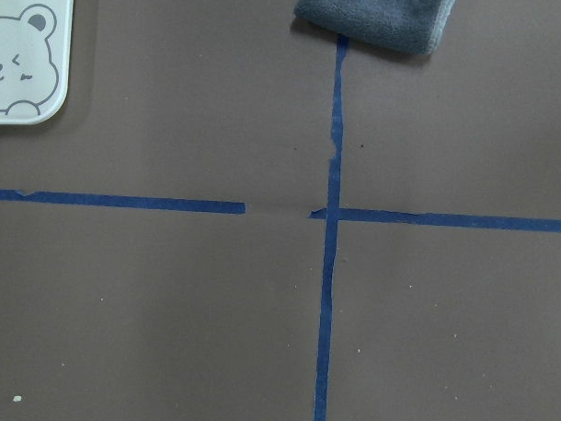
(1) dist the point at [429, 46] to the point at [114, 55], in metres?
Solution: 0.265 metres
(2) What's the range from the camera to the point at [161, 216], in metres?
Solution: 0.359 metres
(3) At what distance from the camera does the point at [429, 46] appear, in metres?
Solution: 0.334 metres
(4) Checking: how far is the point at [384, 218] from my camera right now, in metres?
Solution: 0.347 metres
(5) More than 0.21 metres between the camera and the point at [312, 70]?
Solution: yes
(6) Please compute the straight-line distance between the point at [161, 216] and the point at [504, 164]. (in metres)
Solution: 0.285 metres
